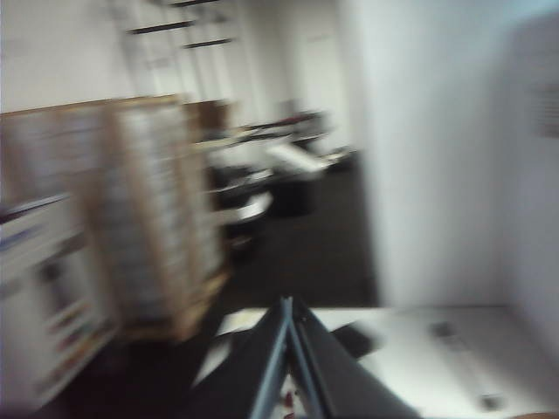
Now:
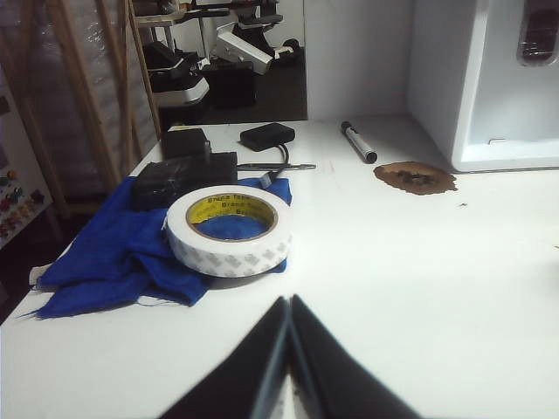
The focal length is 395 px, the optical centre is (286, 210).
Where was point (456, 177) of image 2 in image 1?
out of view
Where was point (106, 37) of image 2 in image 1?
[174, 170]
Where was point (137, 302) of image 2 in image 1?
out of view
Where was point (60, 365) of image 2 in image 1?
out of view
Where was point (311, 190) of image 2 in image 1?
out of view
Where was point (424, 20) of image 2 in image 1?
[528, 217]
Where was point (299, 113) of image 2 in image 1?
[357, 221]
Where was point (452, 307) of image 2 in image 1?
out of view
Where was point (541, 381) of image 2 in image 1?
out of view
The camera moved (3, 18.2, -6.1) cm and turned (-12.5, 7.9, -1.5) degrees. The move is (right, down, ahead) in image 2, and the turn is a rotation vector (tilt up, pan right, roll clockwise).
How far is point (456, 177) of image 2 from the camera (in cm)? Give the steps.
Match in image 1: out of view, so can't triangulate
Depth by eye ≈ 49.3 cm
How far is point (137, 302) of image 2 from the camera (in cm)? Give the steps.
Match in image 1: out of view, so can't triangulate
Depth by eye ≈ 34.8 cm
